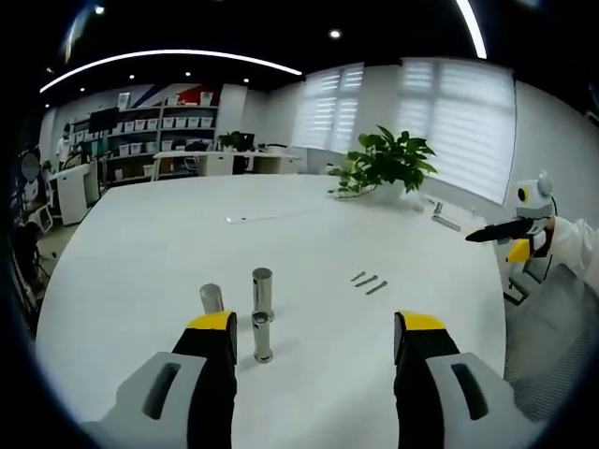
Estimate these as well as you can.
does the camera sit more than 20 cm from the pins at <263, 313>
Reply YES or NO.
NO.
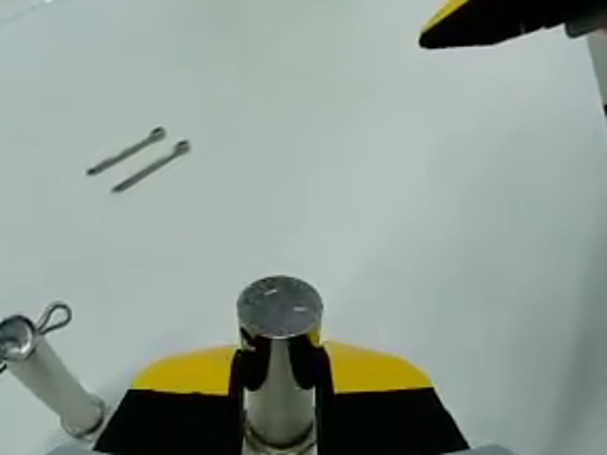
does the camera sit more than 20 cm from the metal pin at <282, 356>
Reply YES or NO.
NO.
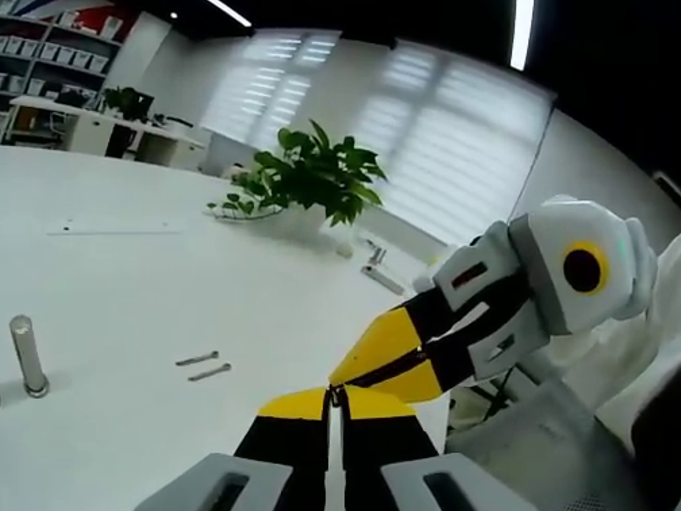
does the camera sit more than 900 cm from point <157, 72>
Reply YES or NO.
NO.
